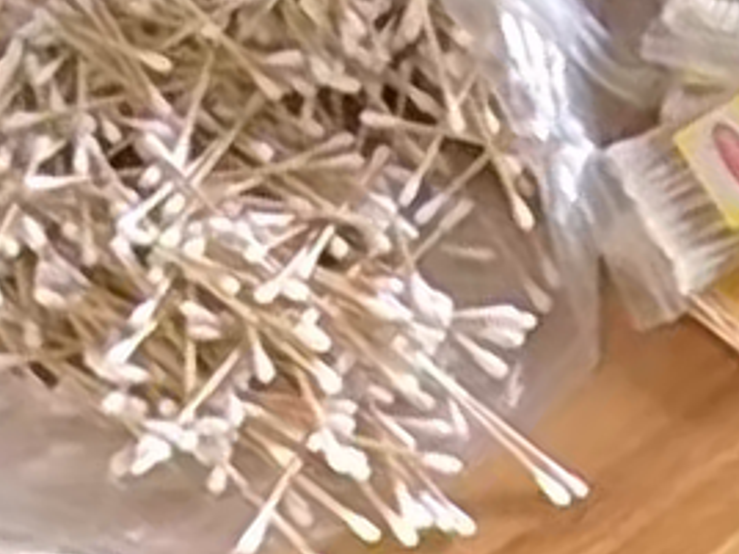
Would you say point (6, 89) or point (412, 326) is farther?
point (6, 89)

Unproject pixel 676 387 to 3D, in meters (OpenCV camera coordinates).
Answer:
(0.095, 0.034, 0.555)

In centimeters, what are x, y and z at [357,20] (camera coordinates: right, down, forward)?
(-0.4, -8.5, 59.4)

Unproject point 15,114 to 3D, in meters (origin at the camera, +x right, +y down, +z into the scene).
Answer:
(-0.114, -0.052, 0.579)

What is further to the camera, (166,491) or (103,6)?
(103,6)

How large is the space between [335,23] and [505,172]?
0.08m

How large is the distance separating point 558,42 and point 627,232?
67 millimetres

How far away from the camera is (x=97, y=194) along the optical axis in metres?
0.56

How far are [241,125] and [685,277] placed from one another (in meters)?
0.16

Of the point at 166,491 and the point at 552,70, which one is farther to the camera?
the point at 552,70

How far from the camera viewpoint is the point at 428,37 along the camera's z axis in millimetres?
593

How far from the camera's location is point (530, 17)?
0.57m

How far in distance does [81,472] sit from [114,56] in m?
0.15

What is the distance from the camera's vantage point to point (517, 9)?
0.57 metres

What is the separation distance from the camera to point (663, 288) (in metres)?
0.55

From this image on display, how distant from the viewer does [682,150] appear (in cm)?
56.2

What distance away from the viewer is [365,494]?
0.52m

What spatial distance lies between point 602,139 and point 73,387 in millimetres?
192

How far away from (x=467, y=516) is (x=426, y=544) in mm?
15

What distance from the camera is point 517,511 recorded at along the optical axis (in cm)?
52.9

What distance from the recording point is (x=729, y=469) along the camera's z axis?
540mm
